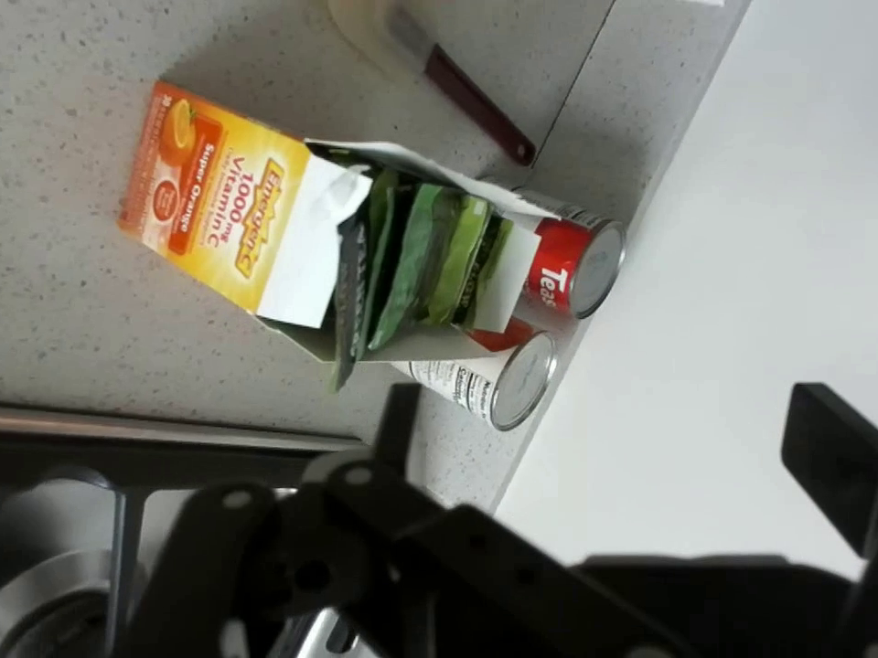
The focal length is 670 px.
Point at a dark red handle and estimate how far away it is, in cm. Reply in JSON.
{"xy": [444, 71], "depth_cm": 41.4}
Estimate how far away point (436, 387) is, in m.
0.454
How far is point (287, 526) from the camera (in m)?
0.110
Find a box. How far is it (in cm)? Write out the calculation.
Pixel: (240, 202)
Opposite edges: (297, 344), (352, 143)
Apparent size = sqrt((352 - 297)**2 + (344 - 143)**2) = 208 px
True size ~ 7.5 cm
Depth = focal length * true size / apparent size = 670 * 7.5 / 208 = 24.2 cm
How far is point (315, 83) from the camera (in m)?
0.352
